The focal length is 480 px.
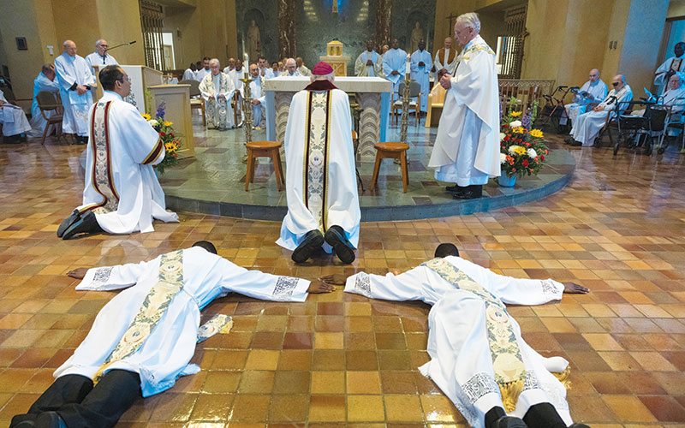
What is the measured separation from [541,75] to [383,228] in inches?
405

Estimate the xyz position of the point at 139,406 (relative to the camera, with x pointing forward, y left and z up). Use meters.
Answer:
(2.19, 0.93, -0.88)

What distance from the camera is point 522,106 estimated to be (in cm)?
1177

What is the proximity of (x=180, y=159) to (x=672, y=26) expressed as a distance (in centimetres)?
1245

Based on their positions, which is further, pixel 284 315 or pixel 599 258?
pixel 599 258

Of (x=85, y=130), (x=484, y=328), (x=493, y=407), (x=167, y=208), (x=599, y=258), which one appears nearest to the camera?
(x=493, y=407)

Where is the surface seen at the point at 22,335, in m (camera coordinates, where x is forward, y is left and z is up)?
(2.74, 1.84, -0.70)

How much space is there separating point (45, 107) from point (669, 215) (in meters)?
10.5

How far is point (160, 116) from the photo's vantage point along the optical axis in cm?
530

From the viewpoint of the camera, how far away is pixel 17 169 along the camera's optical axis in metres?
7.00

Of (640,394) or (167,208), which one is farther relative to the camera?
(167,208)

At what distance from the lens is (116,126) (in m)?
4.30

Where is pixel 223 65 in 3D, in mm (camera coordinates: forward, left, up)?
(17422, 4331, 5426)

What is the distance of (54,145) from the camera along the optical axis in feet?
29.9

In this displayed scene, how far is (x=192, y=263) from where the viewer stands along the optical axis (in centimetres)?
277

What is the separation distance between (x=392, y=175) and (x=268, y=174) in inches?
62.5

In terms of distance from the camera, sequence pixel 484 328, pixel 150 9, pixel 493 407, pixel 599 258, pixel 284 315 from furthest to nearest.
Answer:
pixel 150 9 → pixel 599 258 → pixel 284 315 → pixel 484 328 → pixel 493 407

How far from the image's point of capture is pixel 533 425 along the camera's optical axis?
1.88 m

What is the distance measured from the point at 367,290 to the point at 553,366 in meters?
1.26

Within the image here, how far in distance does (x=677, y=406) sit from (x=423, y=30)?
18263 mm

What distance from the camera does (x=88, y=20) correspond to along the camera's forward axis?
1129cm

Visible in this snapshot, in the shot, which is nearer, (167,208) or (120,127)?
(120,127)

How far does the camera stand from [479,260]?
12.9 ft
